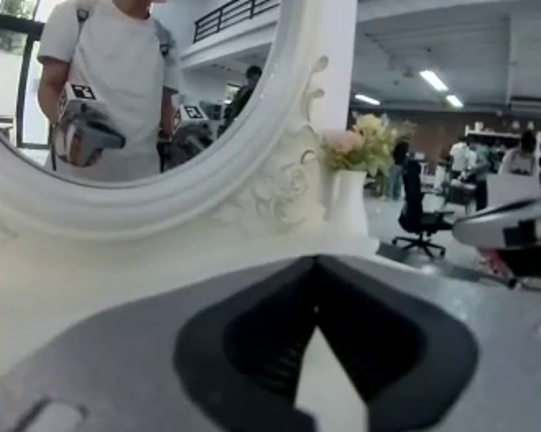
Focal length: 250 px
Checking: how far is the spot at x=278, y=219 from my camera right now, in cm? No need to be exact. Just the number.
42
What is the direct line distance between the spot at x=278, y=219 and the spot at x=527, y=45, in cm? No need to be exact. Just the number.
396
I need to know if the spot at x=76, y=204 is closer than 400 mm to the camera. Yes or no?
yes
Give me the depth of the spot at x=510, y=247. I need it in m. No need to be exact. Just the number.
0.17
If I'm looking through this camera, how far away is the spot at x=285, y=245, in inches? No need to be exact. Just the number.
16
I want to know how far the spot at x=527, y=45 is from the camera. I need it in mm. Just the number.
1637
